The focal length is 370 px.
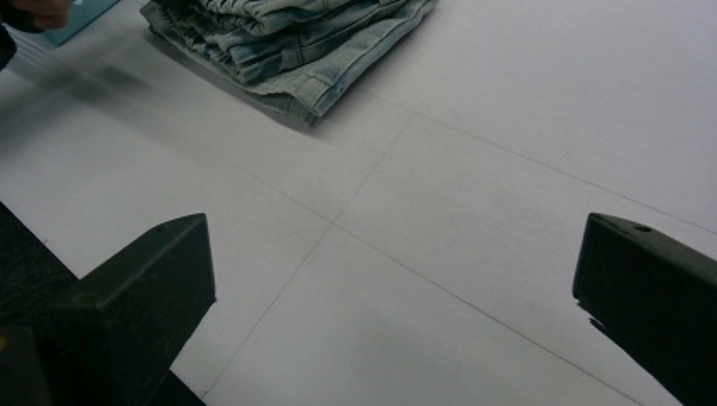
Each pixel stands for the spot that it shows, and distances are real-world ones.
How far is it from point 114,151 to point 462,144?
9.58 inches

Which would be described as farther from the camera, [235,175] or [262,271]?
[235,175]

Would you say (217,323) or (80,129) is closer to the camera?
(217,323)

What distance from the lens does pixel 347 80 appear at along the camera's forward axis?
22.6 cm

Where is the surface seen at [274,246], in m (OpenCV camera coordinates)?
(-0.047, 0.025, 0.210)

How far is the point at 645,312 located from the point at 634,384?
11.1cm

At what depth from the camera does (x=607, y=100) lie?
0.734 ft

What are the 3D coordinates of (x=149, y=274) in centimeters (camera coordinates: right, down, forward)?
(-3.6, 1.3, 6.4)

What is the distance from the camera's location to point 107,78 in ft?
1.00

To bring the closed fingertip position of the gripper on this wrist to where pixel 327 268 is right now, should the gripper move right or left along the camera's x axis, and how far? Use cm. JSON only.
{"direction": "left", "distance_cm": 2.5}

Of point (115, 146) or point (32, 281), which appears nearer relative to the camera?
point (32, 281)

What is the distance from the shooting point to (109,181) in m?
0.25

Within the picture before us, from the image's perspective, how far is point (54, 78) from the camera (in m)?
0.32

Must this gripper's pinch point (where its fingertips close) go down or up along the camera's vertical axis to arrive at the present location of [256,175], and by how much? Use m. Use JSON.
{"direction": "up", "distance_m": 0.024}

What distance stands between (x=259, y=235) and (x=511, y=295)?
139 millimetres

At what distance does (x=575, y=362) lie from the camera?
16.0cm

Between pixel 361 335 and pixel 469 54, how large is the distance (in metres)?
0.20

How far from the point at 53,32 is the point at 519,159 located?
1.330 feet

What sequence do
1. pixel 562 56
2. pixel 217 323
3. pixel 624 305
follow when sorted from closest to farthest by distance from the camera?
pixel 624 305 → pixel 217 323 → pixel 562 56

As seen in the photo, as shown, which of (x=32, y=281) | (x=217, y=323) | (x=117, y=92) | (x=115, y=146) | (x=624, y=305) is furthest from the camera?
(x=117, y=92)

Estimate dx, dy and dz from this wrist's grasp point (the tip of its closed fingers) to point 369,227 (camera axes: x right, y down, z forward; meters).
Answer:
(-0.002, 0.007, 0.094)

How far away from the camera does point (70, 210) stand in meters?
0.24

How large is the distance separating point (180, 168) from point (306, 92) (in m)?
0.10

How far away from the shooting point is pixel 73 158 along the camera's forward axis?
10.50 inches

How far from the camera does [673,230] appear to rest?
7.13 inches

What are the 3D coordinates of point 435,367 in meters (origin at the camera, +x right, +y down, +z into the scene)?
(0.035, 0.076, 0.167)

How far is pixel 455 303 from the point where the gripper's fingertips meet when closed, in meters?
0.09
